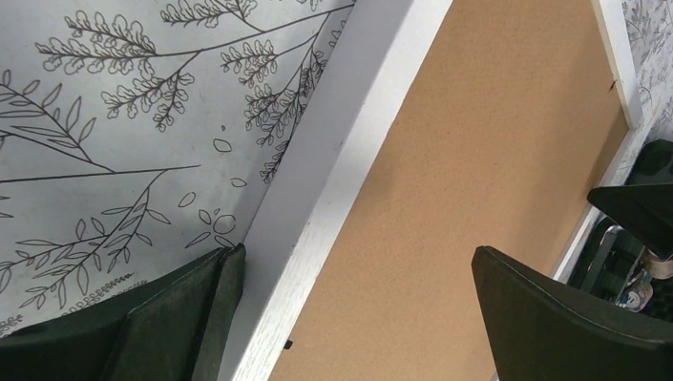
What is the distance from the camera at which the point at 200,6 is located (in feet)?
0.38

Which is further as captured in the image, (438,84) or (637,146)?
(637,146)

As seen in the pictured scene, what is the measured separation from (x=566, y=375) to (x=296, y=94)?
0.12 metres

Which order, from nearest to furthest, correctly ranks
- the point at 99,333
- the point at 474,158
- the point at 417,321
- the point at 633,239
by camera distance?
the point at 99,333 → the point at 474,158 → the point at 417,321 → the point at 633,239

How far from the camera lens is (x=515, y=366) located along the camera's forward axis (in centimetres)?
10.5

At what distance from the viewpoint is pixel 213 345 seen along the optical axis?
0.408 ft

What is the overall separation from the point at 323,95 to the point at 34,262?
0.321 feet

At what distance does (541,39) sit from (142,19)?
19.2 cm

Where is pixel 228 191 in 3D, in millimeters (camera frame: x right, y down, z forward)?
(-37, 0, 143)

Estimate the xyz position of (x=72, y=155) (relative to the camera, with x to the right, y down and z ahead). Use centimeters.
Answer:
(-6.8, -0.9, 11.0)

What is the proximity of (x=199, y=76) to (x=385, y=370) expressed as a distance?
7.79 inches

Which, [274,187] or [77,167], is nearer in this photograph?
[77,167]

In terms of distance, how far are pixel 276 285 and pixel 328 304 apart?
0.04 meters

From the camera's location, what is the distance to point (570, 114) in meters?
0.27

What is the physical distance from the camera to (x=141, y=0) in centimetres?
10.6

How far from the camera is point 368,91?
0.438ft

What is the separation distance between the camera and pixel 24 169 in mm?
104

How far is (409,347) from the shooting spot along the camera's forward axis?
0.25m

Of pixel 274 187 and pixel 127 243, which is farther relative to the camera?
pixel 274 187

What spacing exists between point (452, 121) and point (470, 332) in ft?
0.63

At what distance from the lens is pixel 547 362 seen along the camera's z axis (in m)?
0.09

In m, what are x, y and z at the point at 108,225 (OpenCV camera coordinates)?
(-0.066, 0.010, 0.122)

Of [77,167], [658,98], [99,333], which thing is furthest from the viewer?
[658,98]
